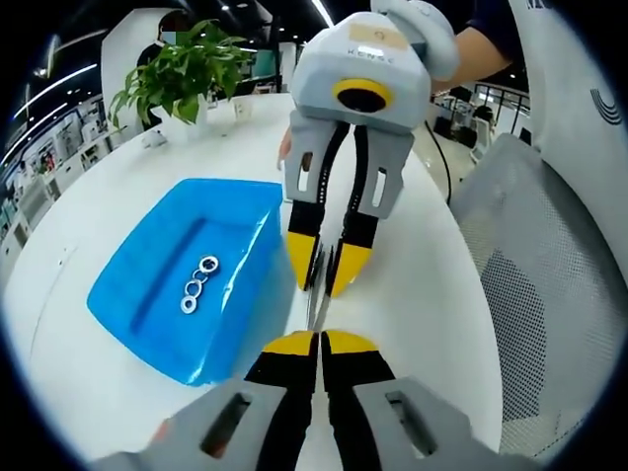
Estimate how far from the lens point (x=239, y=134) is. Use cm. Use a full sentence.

In this image, the depth of point (x=239, y=134) is roughly 47.1 centimeters.

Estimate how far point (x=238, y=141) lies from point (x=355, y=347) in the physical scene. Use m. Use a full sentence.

Measured point to point, point (x=355, y=347) and point (x=238, y=141) are 0.476 meters apart.

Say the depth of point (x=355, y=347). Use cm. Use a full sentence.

Point (x=355, y=347) sits 8.5 centimeters from the camera.

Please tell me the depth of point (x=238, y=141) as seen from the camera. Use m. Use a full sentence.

From the lens, point (x=238, y=141) is about 0.426 meters away.

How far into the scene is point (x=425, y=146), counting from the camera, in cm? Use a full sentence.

Looking through the camera, point (x=425, y=146) is about 310.6 centimeters away.

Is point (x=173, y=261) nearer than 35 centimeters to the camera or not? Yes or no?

yes

